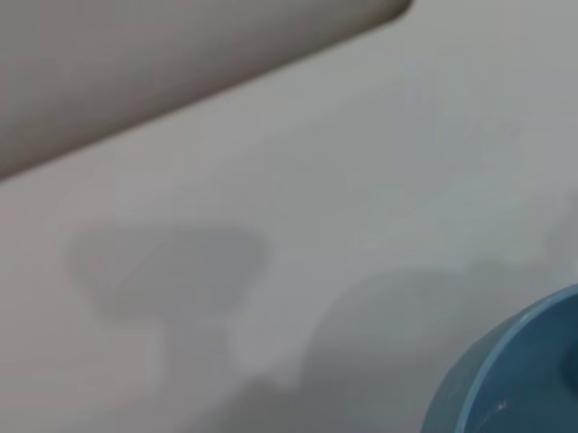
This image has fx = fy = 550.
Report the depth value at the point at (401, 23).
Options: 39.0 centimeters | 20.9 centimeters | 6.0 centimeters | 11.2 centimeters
39.0 centimeters

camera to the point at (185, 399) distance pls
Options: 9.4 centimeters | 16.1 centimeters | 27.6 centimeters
27.6 centimeters

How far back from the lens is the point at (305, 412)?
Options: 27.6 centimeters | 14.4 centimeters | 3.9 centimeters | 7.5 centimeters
27.6 centimeters

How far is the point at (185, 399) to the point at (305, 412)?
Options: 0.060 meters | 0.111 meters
0.060 meters

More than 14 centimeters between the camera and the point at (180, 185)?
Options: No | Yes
Yes

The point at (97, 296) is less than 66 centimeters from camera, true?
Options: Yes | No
Yes

